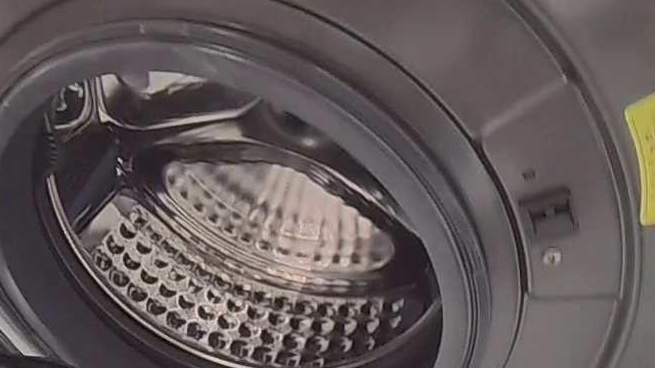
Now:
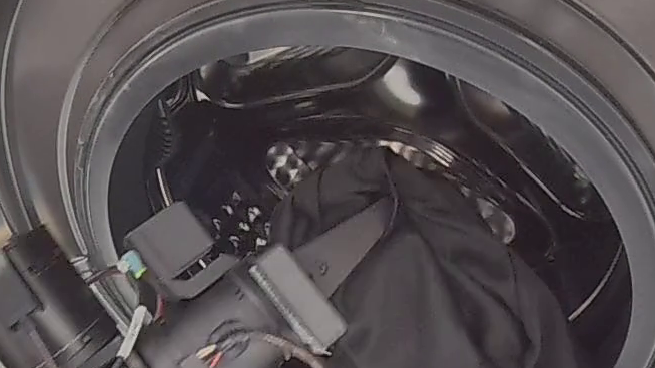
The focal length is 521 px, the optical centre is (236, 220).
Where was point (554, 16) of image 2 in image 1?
[344, 50]
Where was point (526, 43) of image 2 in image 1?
[321, 73]
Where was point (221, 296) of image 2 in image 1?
moved
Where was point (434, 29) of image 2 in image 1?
[243, 61]
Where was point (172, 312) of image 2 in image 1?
moved
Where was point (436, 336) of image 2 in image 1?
moved
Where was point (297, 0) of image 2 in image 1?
[140, 35]
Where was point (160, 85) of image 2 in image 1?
[33, 103]
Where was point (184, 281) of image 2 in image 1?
moved
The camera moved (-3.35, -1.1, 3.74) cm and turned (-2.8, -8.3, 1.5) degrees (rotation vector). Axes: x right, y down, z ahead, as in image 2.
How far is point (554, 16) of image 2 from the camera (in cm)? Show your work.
In image 1: (344, 50)
Lens distortion: too large to triangulate
Depth by eye ≈ 14.2 cm
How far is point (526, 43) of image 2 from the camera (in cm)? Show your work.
In image 1: (321, 73)
Lens distortion: too large to triangulate
Depth by eye ≈ 14.9 cm
